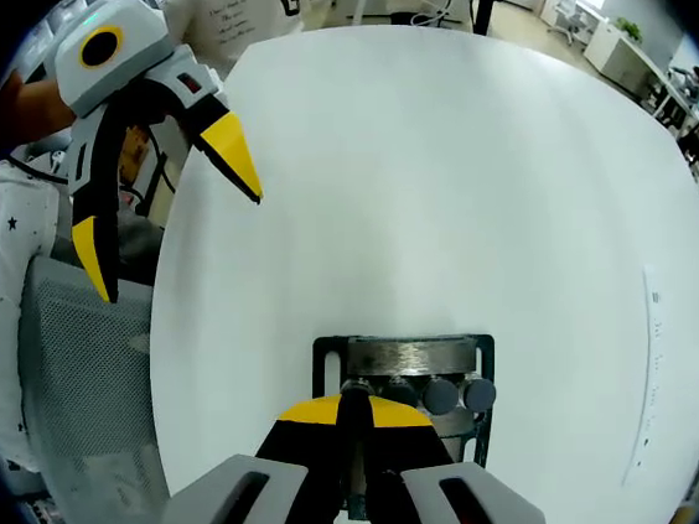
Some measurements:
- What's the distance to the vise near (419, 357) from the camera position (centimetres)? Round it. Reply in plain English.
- The depth of the vise near (419, 357) is 14 cm.
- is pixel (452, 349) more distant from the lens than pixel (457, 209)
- no
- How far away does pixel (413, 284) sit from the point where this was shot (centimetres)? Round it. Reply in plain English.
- The depth of pixel (413, 284) is 20 cm.
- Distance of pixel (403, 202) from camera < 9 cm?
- no
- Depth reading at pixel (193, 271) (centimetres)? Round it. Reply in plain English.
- The camera is separated from pixel (193, 271) by 22 cm.
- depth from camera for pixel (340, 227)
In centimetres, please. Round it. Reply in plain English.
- The estimated depth of pixel (340, 227) from the camera is 22 cm.
